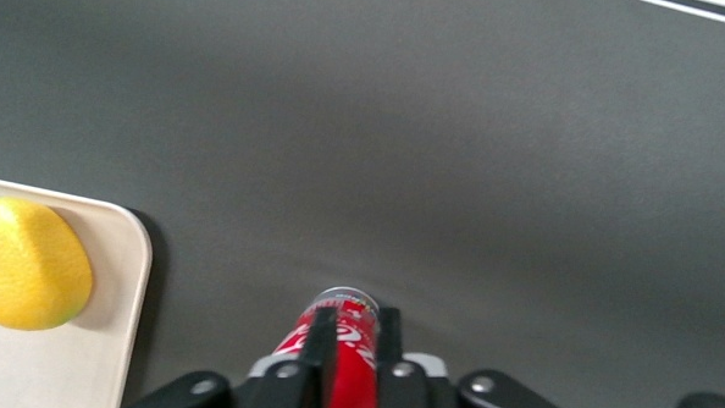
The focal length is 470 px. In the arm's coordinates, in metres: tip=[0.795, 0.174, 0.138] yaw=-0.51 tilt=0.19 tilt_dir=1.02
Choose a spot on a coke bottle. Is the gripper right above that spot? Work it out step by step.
Coke bottle: pixel (338, 386)
Spot straight below the gripper: (365, 269)
Gap right in the image ~ -0.004 m
Gap up in the image ~ -0.017 m
Image right, in the arm's axes = (cos(yaw), sin(yaw)) = (cos(-0.51), sin(-0.51)) = (0.873, -0.488)
Image up, in the arm's axes = (-sin(yaw), cos(yaw)) = (0.488, 0.873)
Move = gap right * image right + gap up * image up = -0.004 * (0.873, -0.488) + (-0.017) * (0.488, 0.873) = (-0.012, -0.013) m
Goal = tip + move = (0.795, 0.174) + (-0.012, -0.013) = (0.783, 0.161) m
Length of the move = sqrt((-0.012)**2 + (-0.013)**2) = 0.018 m
Lined up (within 0.02 m)? 0.018 < 0.02, so yes
